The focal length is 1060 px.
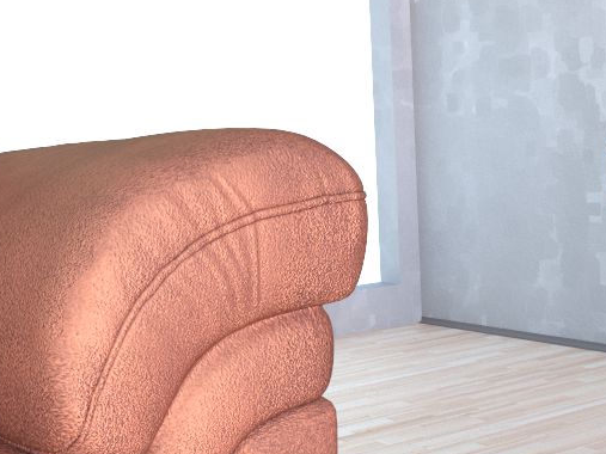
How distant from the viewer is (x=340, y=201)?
31.0 inches

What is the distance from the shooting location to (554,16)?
305 centimetres

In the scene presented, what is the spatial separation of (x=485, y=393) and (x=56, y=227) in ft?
6.48

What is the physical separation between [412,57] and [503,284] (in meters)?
0.81

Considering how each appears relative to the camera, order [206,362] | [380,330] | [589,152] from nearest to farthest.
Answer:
1. [206,362]
2. [589,152]
3. [380,330]

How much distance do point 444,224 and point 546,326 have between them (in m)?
0.50

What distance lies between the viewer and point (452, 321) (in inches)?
137

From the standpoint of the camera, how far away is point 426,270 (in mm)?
3560

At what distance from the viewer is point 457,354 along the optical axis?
3040 mm

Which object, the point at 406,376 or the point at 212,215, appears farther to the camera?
the point at 406,376

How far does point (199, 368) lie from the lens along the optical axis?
0.74 m

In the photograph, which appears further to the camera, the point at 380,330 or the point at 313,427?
the point at 380,330

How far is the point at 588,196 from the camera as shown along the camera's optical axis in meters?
3.01

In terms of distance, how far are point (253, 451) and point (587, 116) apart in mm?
2423

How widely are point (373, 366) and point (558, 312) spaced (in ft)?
1.98

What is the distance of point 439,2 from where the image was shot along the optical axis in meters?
3.41

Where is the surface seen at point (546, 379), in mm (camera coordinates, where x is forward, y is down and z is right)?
(2690, 379, 604)

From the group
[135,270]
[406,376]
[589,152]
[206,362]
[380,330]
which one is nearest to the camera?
[135,270]

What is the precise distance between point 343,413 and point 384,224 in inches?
49.2

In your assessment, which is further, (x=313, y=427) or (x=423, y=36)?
(x=423, y=36)

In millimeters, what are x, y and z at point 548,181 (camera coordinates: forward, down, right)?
(3121, -133, 706)

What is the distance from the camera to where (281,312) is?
78 cm

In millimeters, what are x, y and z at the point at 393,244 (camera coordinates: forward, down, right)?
(3544, 57, 299)
